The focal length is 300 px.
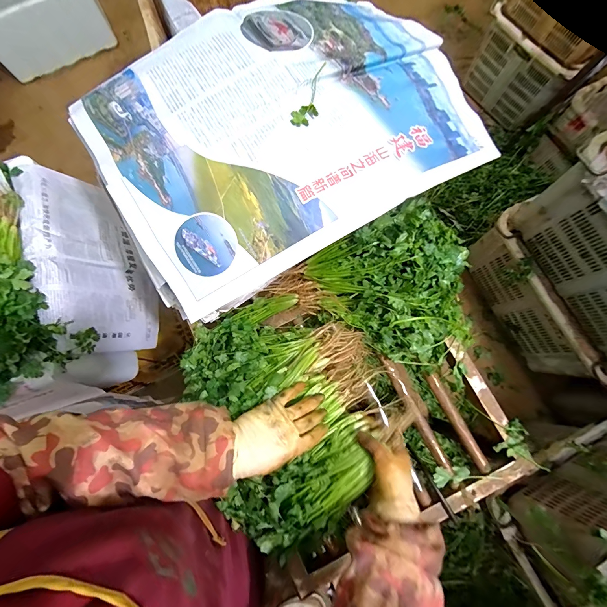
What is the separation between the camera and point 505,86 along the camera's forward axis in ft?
5.06

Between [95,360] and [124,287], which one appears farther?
[124,287]

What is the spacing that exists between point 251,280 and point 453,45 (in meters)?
2.41

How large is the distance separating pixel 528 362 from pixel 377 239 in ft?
4.04

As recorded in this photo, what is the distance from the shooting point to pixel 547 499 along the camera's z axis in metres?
0.84

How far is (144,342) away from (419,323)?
556 millimetres

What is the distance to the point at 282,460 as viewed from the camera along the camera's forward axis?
395 millimetres

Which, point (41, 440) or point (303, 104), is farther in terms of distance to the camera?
point (303, 104)

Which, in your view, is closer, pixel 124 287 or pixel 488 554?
pixel 124 287

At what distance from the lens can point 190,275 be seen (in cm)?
37.1

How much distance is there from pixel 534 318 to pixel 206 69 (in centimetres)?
132.5

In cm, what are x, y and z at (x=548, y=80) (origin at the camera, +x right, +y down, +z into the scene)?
(110.4, -101.3, 139.0)

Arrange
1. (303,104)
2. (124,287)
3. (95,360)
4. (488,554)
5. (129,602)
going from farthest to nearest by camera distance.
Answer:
(488,554), (124,287), (95,360), (303,104), (129,602)

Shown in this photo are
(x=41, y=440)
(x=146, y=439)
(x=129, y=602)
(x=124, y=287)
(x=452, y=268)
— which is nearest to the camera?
(x=129, y=602)

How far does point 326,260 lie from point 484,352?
1.18 meters

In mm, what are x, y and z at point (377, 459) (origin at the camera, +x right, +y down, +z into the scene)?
(104, 220, 431)

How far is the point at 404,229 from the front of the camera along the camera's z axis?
449 millimetres

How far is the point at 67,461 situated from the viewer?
0.28 m

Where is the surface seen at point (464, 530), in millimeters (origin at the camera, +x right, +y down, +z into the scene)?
(491, 699, 954)

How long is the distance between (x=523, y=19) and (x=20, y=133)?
8.463 feet

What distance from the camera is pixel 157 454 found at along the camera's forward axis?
0.32 m

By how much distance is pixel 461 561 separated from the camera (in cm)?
99.2

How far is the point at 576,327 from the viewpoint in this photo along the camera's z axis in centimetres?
106.3
